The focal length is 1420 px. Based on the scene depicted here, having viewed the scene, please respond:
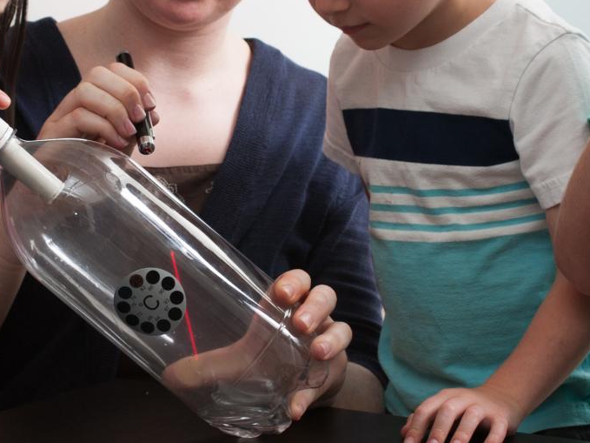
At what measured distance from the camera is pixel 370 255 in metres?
1.71

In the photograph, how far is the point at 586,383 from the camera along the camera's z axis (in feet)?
4.37

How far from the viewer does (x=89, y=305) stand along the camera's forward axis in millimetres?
1208

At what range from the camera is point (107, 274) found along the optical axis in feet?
3.82

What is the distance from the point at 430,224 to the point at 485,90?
5.4 inches

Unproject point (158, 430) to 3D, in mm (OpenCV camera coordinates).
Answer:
(-107, 162, 1117)

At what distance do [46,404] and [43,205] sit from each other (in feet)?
0.58

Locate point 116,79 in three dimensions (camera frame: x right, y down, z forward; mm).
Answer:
(-170, -135, 1339)

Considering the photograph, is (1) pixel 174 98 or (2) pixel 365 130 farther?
(1) pixel 174 98

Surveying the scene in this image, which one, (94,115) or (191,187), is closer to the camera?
(94,115)

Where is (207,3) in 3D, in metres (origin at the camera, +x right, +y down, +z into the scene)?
(-0.10, -0.25, 1.64)

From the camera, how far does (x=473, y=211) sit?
1.33 meters

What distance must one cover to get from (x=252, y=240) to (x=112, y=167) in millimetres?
453

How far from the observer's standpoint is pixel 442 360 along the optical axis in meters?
1.36

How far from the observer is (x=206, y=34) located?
1742 millimetres

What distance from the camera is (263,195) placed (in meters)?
1.66

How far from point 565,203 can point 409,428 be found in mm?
222

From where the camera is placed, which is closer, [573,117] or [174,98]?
[573,117]

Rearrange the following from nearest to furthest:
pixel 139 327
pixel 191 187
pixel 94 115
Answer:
1. pixel 139 327
2. pixel 94 115
3. pixel 191 187

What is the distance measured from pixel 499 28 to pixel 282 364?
390mm

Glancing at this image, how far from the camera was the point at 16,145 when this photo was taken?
1.07 metres

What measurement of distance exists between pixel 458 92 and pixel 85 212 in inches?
15.1

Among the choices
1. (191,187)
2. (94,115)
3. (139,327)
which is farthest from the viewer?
(191,187)
